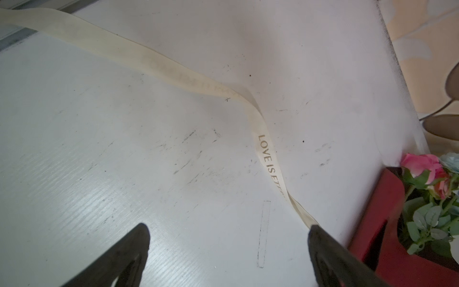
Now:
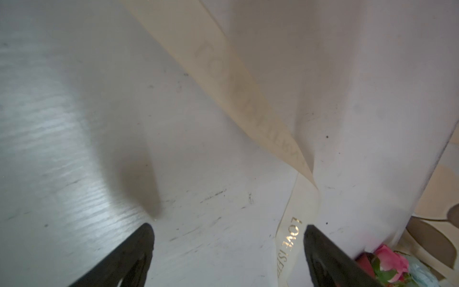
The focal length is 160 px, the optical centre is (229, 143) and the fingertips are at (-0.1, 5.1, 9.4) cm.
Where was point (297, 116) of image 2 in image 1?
[217, 70]
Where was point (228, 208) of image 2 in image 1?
[203, 143]
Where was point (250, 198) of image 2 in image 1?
[216, 133]
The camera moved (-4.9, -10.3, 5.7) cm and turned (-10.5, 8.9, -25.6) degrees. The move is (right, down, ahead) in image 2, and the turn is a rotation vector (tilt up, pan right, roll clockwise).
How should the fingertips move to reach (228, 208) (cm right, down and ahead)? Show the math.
In image 1: (203, 143)
Lens distortion: small
Without the rotation = (203, 143) rotated by (10.5, -8.9, 25.6) degrees = (186, 96)
Parallax in y = 96 - 208 = -112 px
Pixels from centre = 96 - 143 = -47 px
Depth = (focal length × move down - pixels from centre × move ahead) / parallax = (160 × (-10.3) - (-47) × 5.7) / (-112) = (-1648 - (-267.9)) / (-112) = -1380.1 / (-112) = 12.3 cm
Right of the camera ≈ -0.1 cm
Down from the camera ≈ 4.7 cm
From the fingertips = (right, down, depth) - fingertips = (-0.1, 4.7, 12.3) - (-0.1, 5.1, 9.4) = (0.0, -0.4, 2.9) cm
Between the fingers? no
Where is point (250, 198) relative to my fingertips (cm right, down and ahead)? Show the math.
In image 1: (216, 133)
Lens distortion: small
Without the rotation = (216, 133) rotated by (10.5, -8.9, 25.6) degrees = (203, 93)
Parallax in y = 93 - 198 = -105 px
Pixels from centre = 93 - 143 = -50 px
Depth = (focal length × move down - pixels from centre × move ahead) / parallax = (160 × (-10.3) - (-50) × 5.7) / (-105) = (-1648 - (-285)) / (-105) = -1363 / (-105) = 13.0 cm
Right of the camera ≈ 1.7 cm
Down from the camera ≈ 4.2 cm
From the fingertips = (right, down, depth) - fingertips = (1.7, 4.2, 13.0) - (-0.1, 5.1, 9.4) = (1.8, -0.9, 3.6) cm
Between the fingers? no
